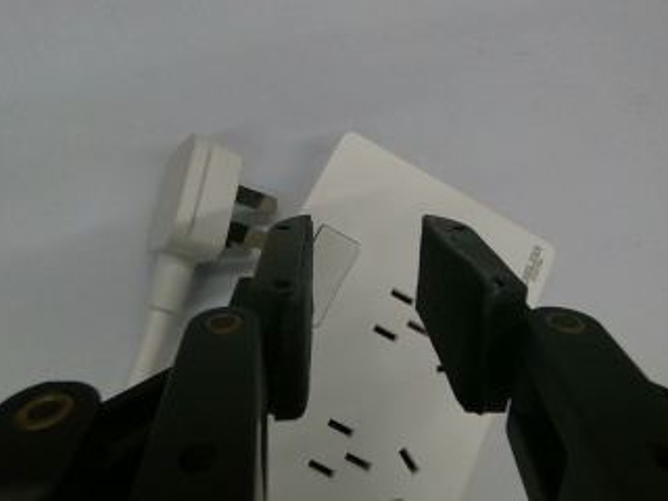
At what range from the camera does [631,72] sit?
0.674 ft

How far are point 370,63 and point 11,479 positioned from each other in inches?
6.95

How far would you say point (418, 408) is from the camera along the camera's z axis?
0.14 m

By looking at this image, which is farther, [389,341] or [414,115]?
[414,115]

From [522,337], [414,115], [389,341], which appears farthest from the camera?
[414,115]

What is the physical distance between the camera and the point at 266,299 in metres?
0.08

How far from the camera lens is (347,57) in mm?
184

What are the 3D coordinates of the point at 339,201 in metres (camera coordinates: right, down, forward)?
(0.002, -0.016, 0.147)

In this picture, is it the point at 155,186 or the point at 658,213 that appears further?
the point at 658,213

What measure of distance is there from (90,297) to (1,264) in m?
0.03

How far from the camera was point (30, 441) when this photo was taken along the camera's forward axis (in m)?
0.05

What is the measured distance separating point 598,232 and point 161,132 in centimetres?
17.9

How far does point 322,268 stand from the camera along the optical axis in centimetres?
14.2

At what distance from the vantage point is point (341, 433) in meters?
0.14

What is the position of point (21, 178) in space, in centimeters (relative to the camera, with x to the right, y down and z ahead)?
(-10.7, -2.5, 15.5)

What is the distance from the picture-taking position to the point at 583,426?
2.13 inches

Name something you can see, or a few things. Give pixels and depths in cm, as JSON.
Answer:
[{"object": "power strip", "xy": [385, 345], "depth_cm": 14.1}, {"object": "white three-pin plug", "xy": [197, 197], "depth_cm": 13.0}]

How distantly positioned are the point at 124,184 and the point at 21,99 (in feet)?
0.15
